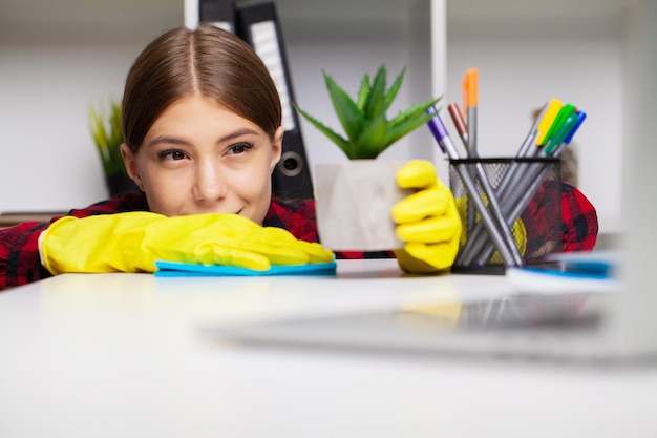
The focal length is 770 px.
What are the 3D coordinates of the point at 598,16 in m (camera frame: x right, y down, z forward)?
(0.80, -0.60, 2.27)

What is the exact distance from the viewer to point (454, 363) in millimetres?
220

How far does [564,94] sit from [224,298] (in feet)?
6.65

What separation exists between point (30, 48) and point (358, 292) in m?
2.11

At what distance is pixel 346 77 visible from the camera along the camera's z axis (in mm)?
2236

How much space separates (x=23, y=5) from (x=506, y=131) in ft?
4.79

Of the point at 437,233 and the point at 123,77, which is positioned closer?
the point at 437,233

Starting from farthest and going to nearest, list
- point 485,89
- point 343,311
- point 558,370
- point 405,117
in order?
point 485,89, point 405,117, point 343,311, point 558,370

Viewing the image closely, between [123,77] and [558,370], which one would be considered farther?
[123,77]

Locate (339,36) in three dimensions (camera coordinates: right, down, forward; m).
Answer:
(0.03, -0.53, 2.23)

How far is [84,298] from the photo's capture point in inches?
18.4

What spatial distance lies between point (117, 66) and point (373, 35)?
0.76 metres

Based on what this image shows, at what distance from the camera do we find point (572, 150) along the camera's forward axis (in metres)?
2.10

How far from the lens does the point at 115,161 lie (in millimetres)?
2094

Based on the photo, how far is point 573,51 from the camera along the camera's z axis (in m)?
2.29

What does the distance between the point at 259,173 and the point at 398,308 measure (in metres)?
0.90

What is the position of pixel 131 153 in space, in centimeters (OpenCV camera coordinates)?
(-32, -11, 125)

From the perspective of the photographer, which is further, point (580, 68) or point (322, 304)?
point (580, 68)

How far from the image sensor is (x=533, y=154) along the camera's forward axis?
0.70 m

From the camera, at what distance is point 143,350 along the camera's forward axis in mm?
272

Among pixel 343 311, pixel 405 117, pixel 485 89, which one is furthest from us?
pixel 485 89

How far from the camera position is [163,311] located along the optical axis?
39cm

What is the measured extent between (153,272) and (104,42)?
1748 millimetres
